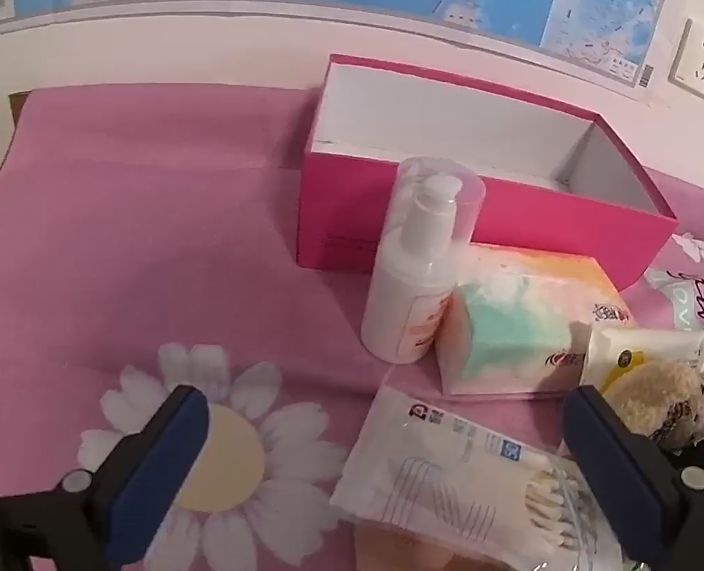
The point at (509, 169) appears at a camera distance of 40.7cm.
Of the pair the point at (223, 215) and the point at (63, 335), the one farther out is the point at (223, 215).
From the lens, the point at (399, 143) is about 39.1cm away.
